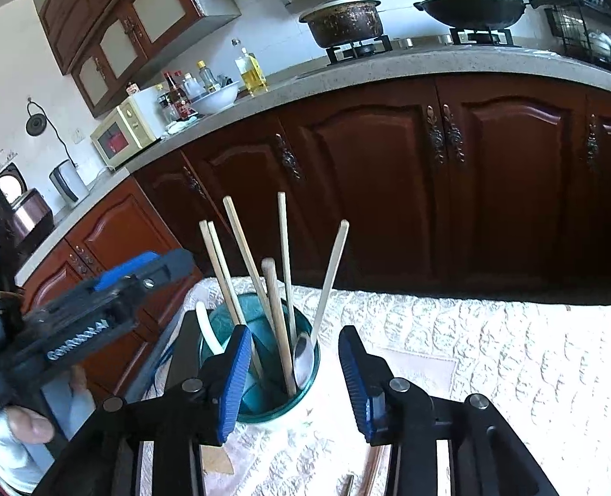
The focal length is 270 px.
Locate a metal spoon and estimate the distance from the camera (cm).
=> (x=303, y=358), 19.3 centimetres
